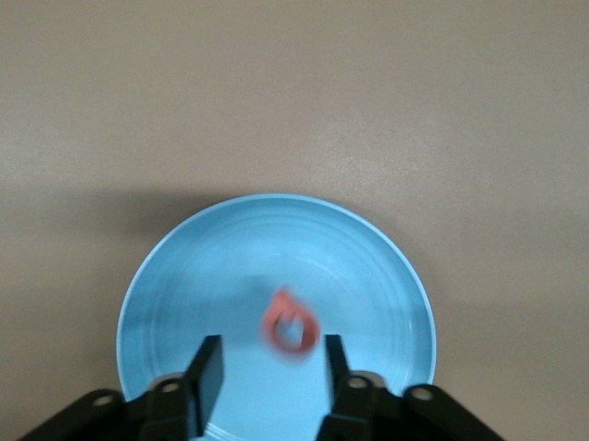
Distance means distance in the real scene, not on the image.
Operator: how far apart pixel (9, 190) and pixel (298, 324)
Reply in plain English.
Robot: As the crow flies, pixel (9, 190) to pixel (298, 324) is 0.210 metres.
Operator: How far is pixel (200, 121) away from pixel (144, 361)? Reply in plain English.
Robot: The straight-line distance between pixel (200, 121) and pixel (144, 361) is 0.159 metres.
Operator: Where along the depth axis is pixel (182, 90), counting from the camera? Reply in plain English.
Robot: The distance between the lens and pixel (182, 90) is 0.230 metres.
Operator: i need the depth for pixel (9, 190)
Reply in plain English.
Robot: Pixel (9, 190) sits 0.233 metres from the camera.
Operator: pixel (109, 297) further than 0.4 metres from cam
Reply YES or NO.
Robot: NO
